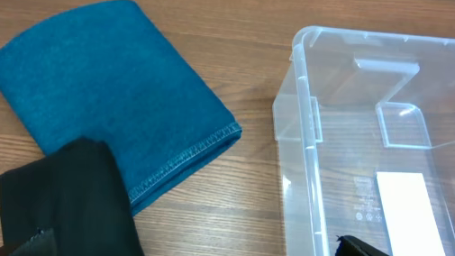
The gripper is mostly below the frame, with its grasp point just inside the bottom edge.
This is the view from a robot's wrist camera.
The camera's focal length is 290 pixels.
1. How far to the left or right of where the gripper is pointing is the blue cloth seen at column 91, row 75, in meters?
0.136 m left
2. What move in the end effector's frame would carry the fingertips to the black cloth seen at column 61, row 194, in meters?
0.139 m left, then 0.112 m down, then 0.180 m forward
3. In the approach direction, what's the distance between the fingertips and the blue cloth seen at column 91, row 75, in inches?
about 12.5 in
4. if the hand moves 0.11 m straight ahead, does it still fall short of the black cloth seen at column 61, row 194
yes
